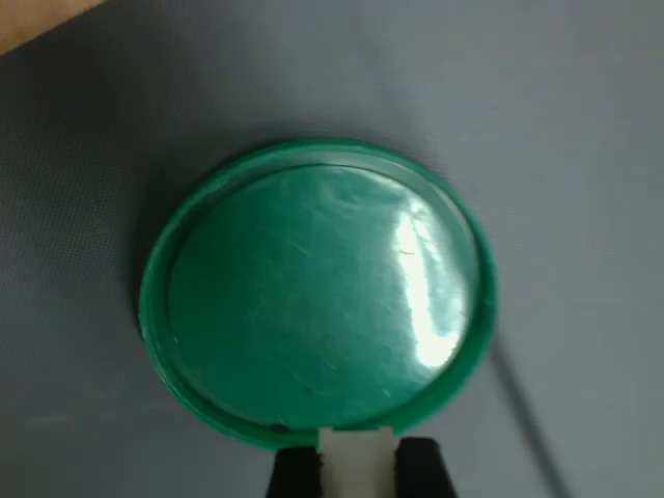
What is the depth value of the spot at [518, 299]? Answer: 16.9 cm or so.
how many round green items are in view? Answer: There is one.
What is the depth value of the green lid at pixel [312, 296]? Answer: Approximately 15.8 cm.
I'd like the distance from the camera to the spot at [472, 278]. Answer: 16.2 cm or so.
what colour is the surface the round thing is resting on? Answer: It's grey.
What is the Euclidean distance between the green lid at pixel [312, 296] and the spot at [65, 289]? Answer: I get 6.0 cm.
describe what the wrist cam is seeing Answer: A shiny green round lid or shallow dish sits on a grey textured surface, with a bright glare on its right side. The gripper shows at the bottom edge as a pale piece between two black parts, and a bit of tan surface is visible in the top left corner.
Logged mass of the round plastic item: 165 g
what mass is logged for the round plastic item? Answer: The logged mass is 165 g.
